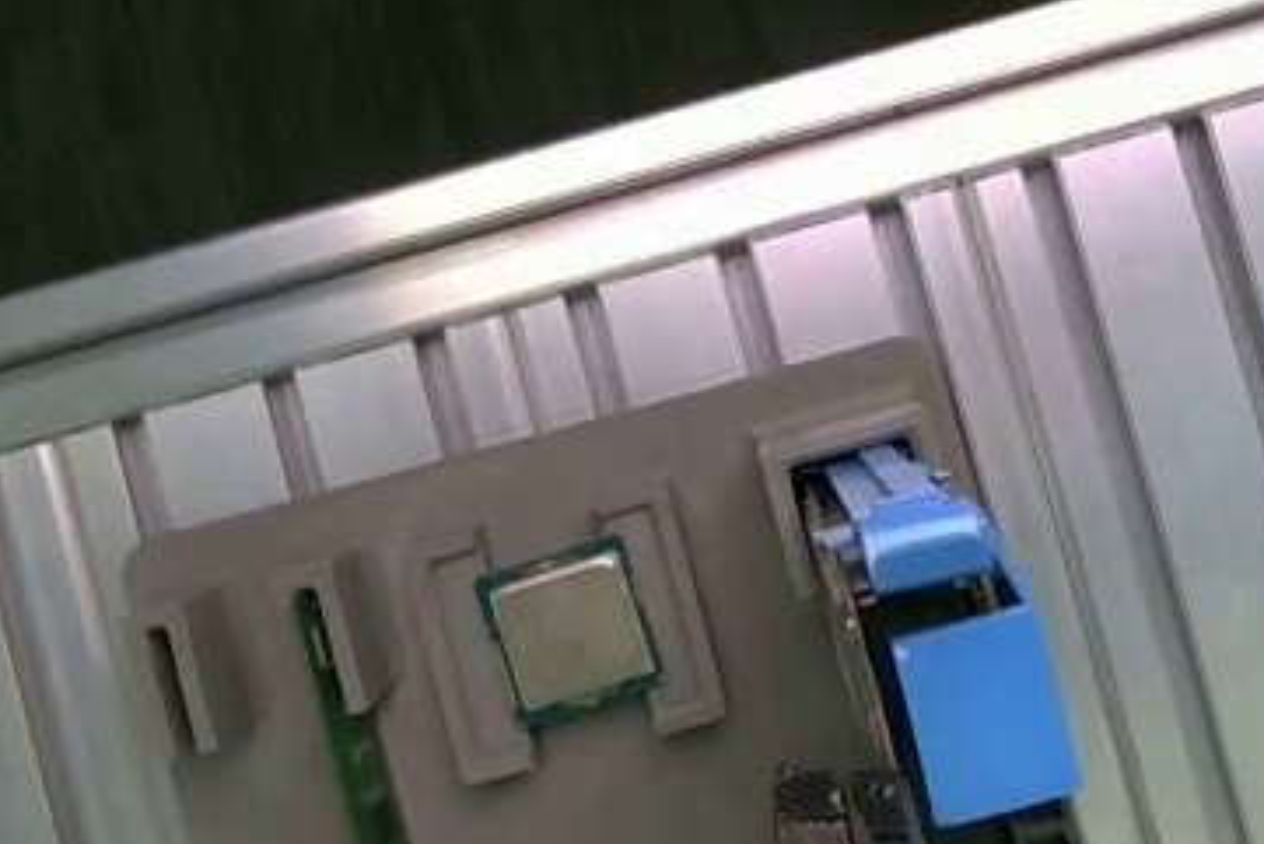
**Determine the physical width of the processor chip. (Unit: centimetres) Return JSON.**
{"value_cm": 3.4}

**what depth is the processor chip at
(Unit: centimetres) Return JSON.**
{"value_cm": 32.2}

